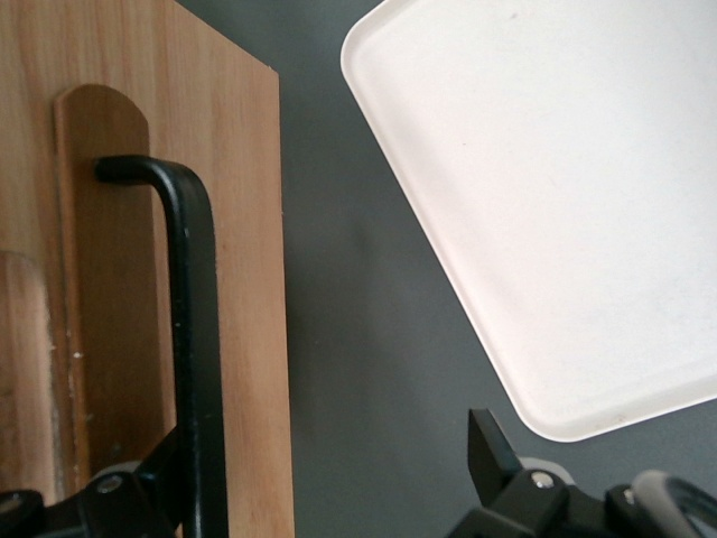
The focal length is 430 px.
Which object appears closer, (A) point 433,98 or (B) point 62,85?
(B) point 62,85

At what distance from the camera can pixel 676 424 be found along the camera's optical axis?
31.5 cm

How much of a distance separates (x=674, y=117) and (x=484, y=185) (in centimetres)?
13.6

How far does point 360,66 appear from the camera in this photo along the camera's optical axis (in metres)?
0.375

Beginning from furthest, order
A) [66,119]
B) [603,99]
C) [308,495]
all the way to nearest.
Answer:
[308,495]
[603,99]
[66,119]

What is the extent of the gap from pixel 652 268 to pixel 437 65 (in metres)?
0.228

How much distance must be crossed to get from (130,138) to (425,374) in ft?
1.007

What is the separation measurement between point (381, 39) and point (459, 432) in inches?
13.59

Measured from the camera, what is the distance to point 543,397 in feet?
1.132

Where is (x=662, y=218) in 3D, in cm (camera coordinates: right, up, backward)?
(21.5, 3.7, -30.7)

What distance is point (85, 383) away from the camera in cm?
12.1

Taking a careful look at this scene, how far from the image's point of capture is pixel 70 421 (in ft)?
0.388

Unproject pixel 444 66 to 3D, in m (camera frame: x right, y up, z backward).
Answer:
(0.066, 0.166, -0.352)

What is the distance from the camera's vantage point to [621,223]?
31.6cm

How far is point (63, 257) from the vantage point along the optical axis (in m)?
0.120

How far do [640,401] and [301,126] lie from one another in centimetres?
36.2

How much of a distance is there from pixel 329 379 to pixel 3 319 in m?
0.321

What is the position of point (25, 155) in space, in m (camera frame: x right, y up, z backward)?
(-0.090, 0.030, -0.113)

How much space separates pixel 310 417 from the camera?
1.400ft

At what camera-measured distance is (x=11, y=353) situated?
0.376 ft

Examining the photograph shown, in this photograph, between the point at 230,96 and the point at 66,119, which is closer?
the point at 66,119

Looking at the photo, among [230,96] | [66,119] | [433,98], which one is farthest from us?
[433,98]
